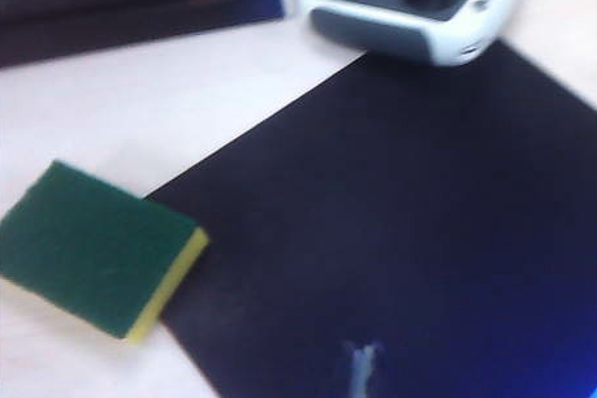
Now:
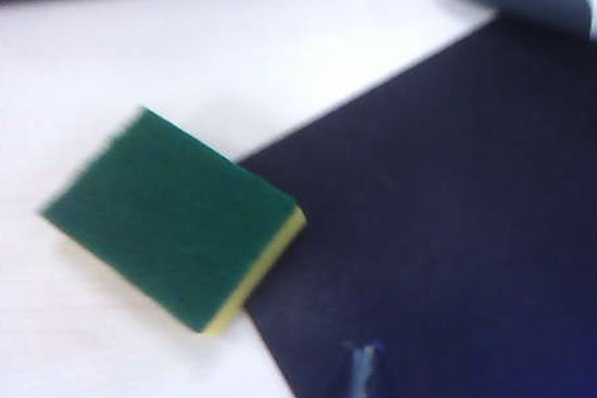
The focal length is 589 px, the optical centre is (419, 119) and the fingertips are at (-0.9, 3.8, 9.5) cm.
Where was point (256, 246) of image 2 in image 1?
[165, 263]
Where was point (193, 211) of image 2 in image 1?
[107, 240]
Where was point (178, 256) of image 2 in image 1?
[97, 279]
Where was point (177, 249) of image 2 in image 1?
[96, 273]
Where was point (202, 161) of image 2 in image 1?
[111, 199]
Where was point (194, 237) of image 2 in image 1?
[110, 261]
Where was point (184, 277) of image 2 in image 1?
[103, 295]
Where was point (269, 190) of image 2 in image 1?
[173, 216]
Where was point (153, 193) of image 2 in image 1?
[70, 230]
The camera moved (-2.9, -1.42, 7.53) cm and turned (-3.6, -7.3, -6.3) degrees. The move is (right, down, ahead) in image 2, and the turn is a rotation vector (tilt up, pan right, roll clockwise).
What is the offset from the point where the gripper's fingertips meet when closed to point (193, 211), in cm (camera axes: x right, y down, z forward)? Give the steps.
Match in image 1: (107, 240)
Lens distortion: small
Without the rotation = (107, 240) rotated by (3.6, 7.3, 6.3) degrees = (191, 168)
Disparity in y = 168 - 211 = -43 px
Pixels from centre = 168 - 119 = 49 px
Depth = (focal length · move down - pixels from centre · move ahead) / disparity = (589 · (-1.42) - 49 · 7.53) / (-43) = (-836.38 - 368.97) / (-43) = -1205.35 / (-43) = 28.0 cm
Right of the camera = (x - centre x) · depth / focal length = (193 - 419) · 28.0 / 589 = -10.7 cm
Down from the camera = (y - centre y) · depth / focal length = (211 - 119) · 28.0 / 589 = 4.4 cm
From the fingertips = (right, down, depth) - fingertips = (-10.7, 4.4, 28.0) - (-0.9, 3.8, 9.5) = (-9.8, 0.6, 18.5) cm
Between the fingers? no
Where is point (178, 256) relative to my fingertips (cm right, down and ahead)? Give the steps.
Match in image 1: (97, 279)
Lens distortion: small
Without the rotation = (97, 279) rotated by (3.6, 7.3, 6.3) degrees = (180, 202)
Disparity in y = 202 - 256 = -54 px
Pixels from centre = 202 - 119 = 83 px
Depth = (focal length · move down - pixels from centre · move ahead) / disparity = (589 · (-1.42) - 83 · 7.53) / (-54) = (-836.38 - 624.99) / (-54) = -1461.37 / (-54) = 27.1 cm
Right of the camera = (x - centre x) · depth / focal length = (178 - 419) · 27.1 / 589 = -11.1 cm
Down from the camera = (y - centre y) · depth / focal length = (256 - 119) · 27.1 / 589 = 6.3 cm
From the fingertips = (right, down, depth) - fingertips = (-11.1, 6.3, 27.1) - (-0.9, 3.8, 9.5) = (-10.2, 2.5, 17.6) cm
Between the fingers? no
